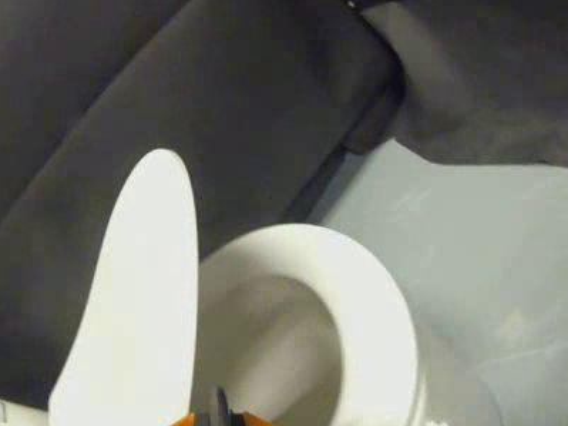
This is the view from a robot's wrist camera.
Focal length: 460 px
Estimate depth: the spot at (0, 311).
About 80.0 cm.
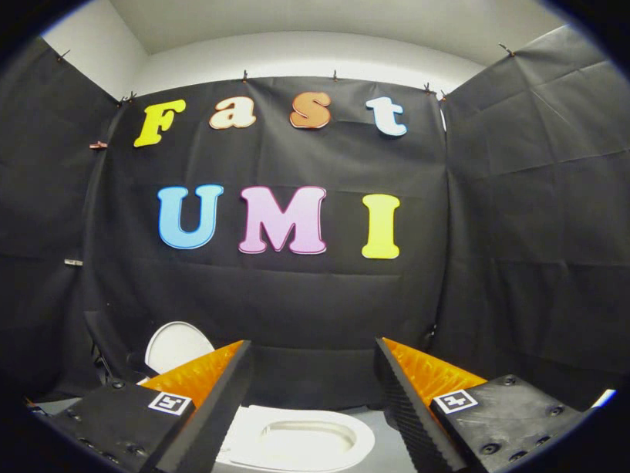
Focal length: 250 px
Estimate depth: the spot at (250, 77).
About 114.4 cm.
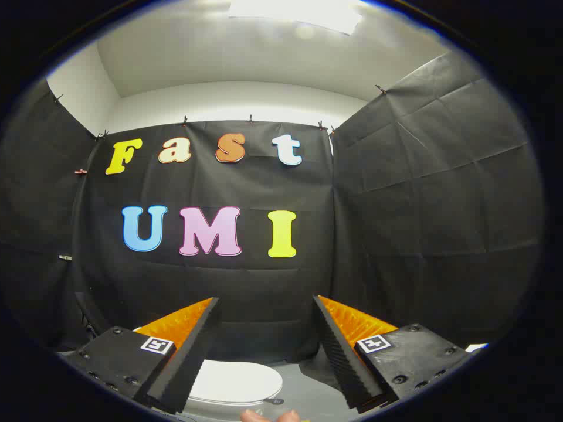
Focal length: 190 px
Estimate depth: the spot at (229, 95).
About 165.5 cm.
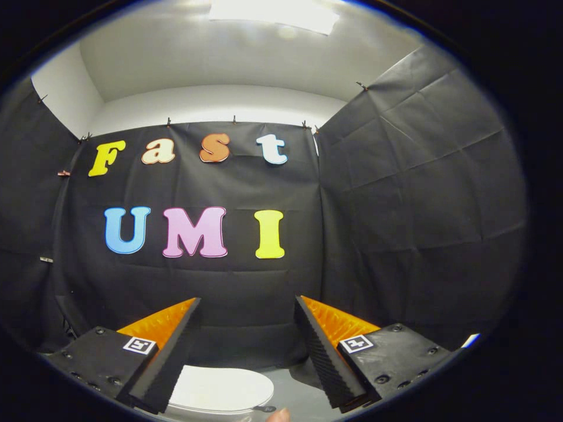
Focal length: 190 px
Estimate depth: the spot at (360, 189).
About 93.6 cm.
